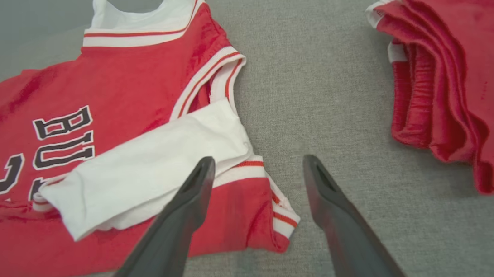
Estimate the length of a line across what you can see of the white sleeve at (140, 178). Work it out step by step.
Physical span ≈ 12.4 cm
Edge pixels: (62, 216), (244, 128)
Apparent span = √((244 - 62)² + (216 - 128)²) = 202 px
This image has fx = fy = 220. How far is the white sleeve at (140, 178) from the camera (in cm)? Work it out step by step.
Distance = focal length · physical span / apparent span = 220 · 12.4 / 202 = 13.5 cm
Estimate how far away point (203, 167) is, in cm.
9.6
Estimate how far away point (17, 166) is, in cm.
19.6
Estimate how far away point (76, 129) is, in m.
0.201
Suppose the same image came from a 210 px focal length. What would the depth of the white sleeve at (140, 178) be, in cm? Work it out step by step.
Distance = focal length · physical span / apparent span = 210 · 12.4 / 202 = 12.9 cm
